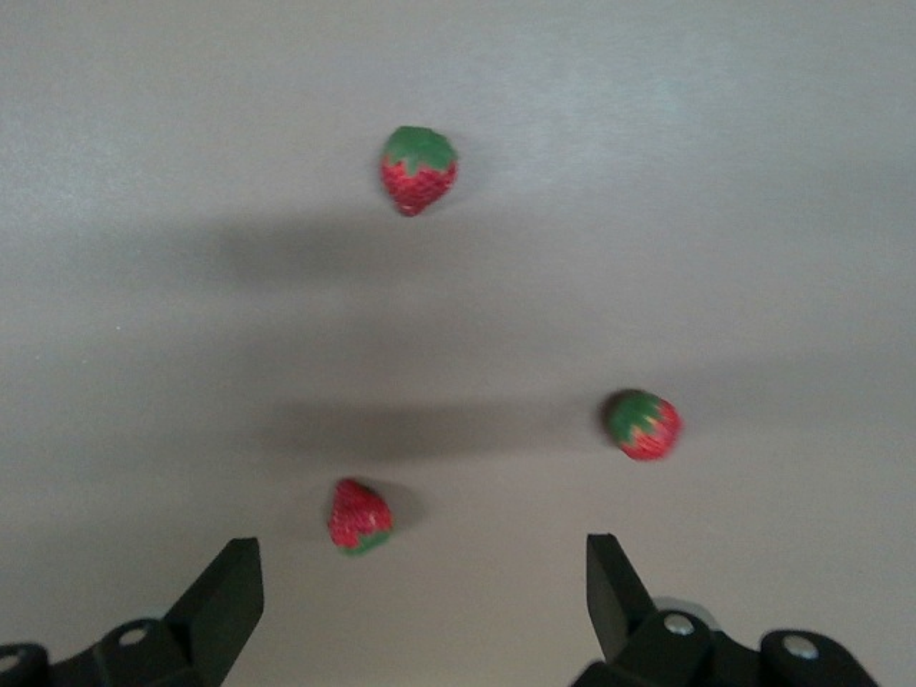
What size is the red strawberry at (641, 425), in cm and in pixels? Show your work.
Actual span ≈ 3.3 cm
Edges: (608, 414), (677, 437)
Apparent span = sqrt((677 - 608)^2 + (437 - 414)^2) = 73 px
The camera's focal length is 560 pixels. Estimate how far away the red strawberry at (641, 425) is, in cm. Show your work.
Distance = focal length * actual span / apparent span = 560 * 3.3 / 73 = 25.3 cm
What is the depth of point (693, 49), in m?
0.23
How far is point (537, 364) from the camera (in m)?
0.27
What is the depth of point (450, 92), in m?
0.23
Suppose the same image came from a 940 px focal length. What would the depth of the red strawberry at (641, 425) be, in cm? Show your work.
Distance = focal length * actual span / apparent span = 940 * 3.3 / 73 = 42.5 cm
